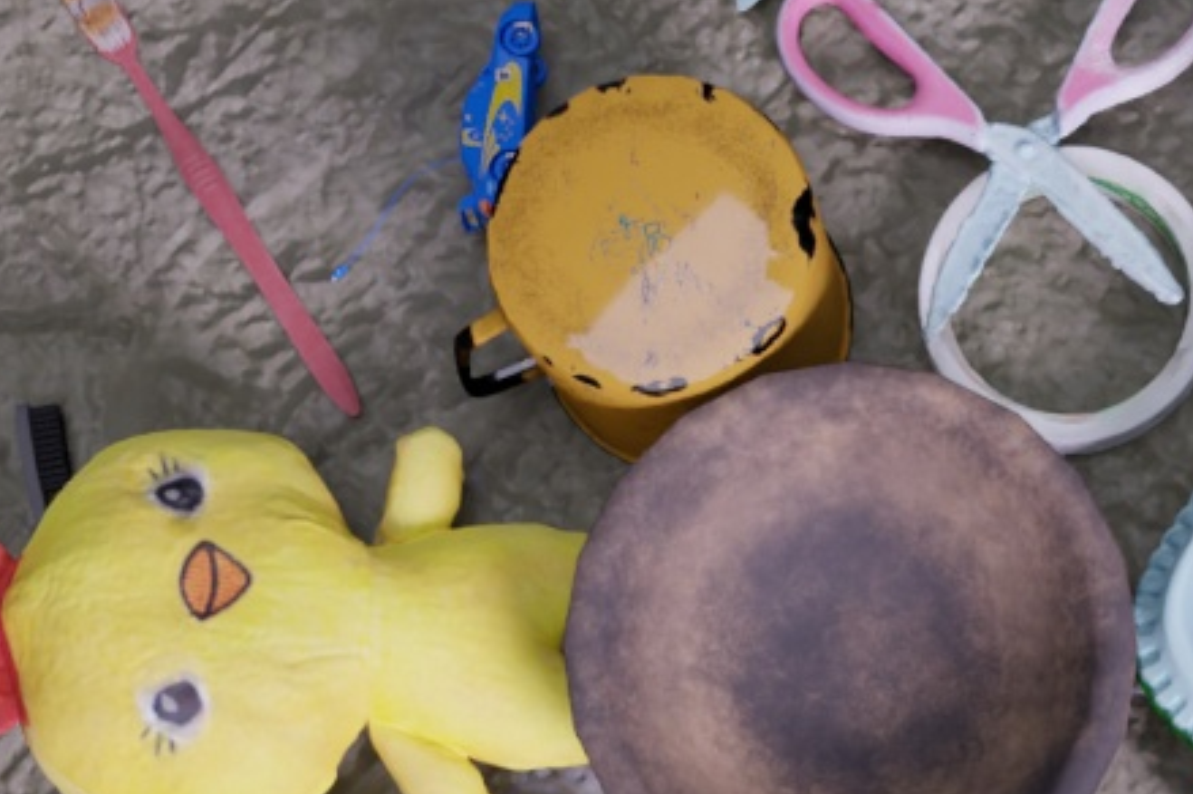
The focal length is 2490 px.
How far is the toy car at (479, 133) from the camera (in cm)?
79.5
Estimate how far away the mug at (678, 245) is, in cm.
75.2
